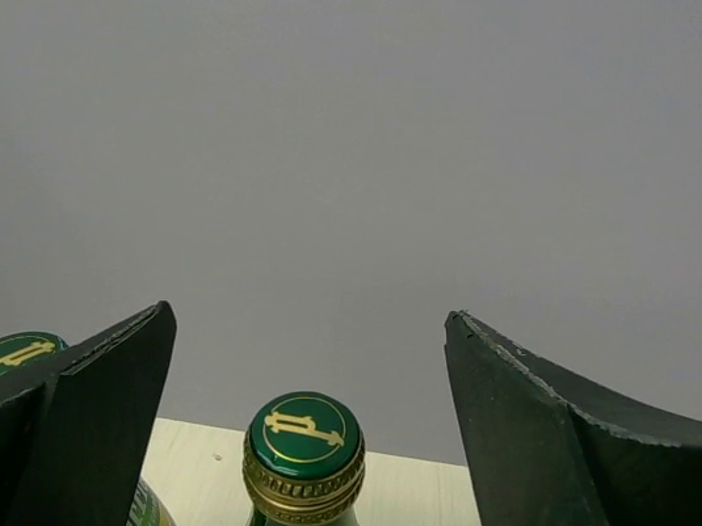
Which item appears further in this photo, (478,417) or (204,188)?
(204,188)

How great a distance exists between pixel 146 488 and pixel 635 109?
356 mm

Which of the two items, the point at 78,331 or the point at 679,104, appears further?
the point at 78,331

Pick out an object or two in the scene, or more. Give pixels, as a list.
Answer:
- green glass bottle (302,465)

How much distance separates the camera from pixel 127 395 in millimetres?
115

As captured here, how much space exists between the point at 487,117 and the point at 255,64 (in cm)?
16.7

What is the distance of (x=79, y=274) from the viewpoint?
1.572 feet

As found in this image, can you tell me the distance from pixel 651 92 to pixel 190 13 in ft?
1.02

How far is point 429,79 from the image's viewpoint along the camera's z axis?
0.35 meters

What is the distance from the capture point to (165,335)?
0.464 ft

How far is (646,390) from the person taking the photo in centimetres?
46.1

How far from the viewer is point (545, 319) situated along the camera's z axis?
1.435ft

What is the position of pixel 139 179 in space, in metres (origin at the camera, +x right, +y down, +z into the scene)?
(-0.176, -0.070, 0.419)

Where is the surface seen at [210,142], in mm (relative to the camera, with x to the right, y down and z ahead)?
(-109, -94, 393)

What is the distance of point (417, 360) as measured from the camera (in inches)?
18.78

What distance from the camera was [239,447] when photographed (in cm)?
33.1

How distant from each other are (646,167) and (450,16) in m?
0.17
